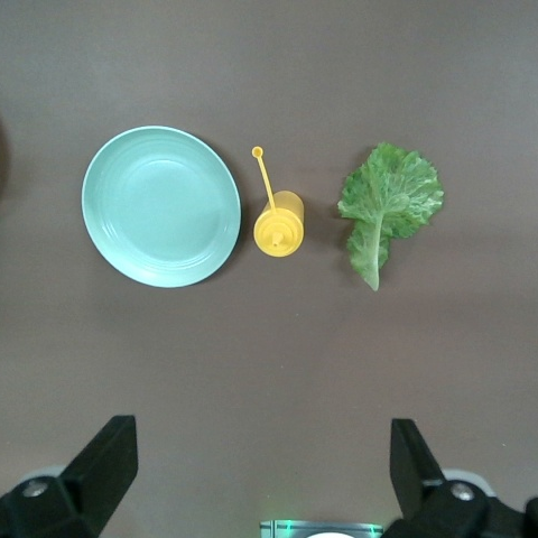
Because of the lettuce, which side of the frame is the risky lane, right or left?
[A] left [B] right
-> [B] right
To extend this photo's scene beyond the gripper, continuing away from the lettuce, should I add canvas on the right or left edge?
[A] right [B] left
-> [B] left
